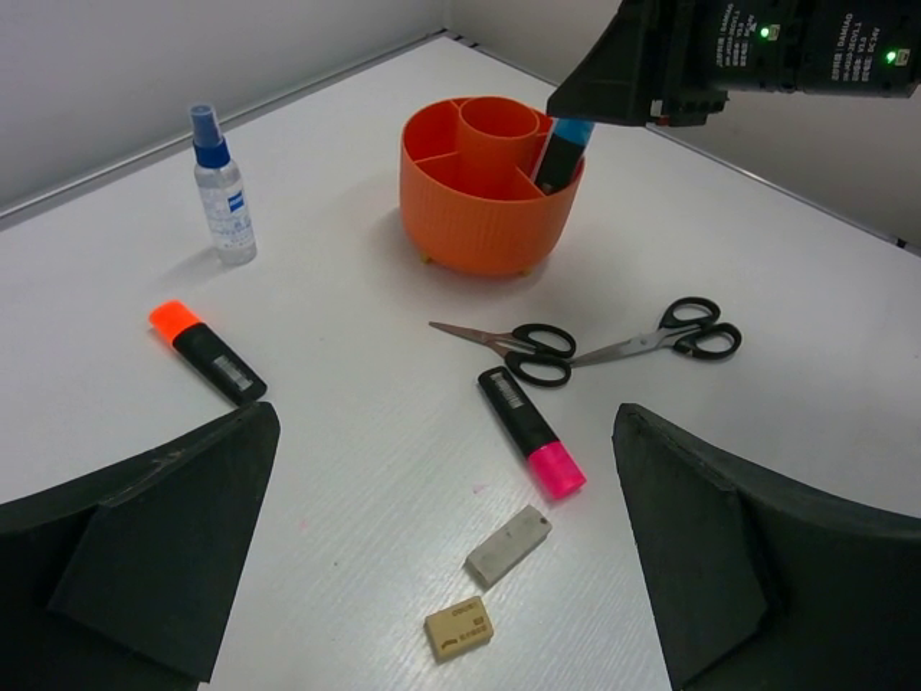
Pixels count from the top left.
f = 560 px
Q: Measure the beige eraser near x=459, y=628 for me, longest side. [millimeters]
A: 34mm
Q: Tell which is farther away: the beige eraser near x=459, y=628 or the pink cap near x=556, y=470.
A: the pink cap
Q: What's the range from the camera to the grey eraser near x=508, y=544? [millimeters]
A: 334mm
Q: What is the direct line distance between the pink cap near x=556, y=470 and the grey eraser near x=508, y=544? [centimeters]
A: 5.8cm
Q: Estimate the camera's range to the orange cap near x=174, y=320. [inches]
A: 15.7in
